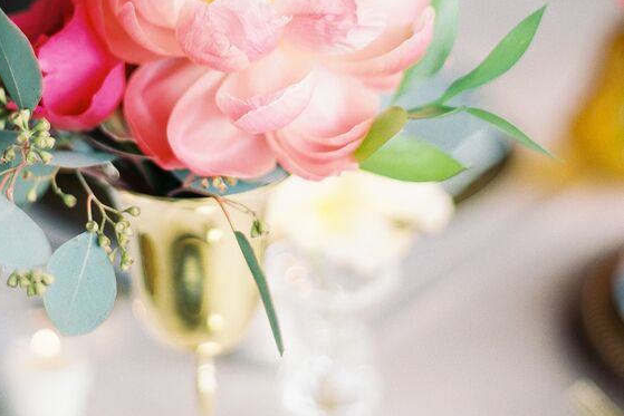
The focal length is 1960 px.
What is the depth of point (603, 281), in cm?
107.7
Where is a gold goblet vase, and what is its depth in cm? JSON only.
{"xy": [198, 325], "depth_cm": 89.3}
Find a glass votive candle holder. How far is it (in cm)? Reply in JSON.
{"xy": [45, 380], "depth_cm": 96.7}
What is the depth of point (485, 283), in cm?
110.8
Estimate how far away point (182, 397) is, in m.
1.017
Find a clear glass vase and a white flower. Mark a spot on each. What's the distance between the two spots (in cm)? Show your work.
Clear glass vase: at (328, 359), depth ≈ 100.0 cm
White flower: at (356, 218), depth ≈ 99.5 cm
Difference in the image plane ≈ 7.4 cm
Depth difference = 100.0 - 99.5 = 0.5 cm
Total distance = √(difference in the image plane² + depth difference²) = √(7.4² + 0.5²) = 7.4 cm
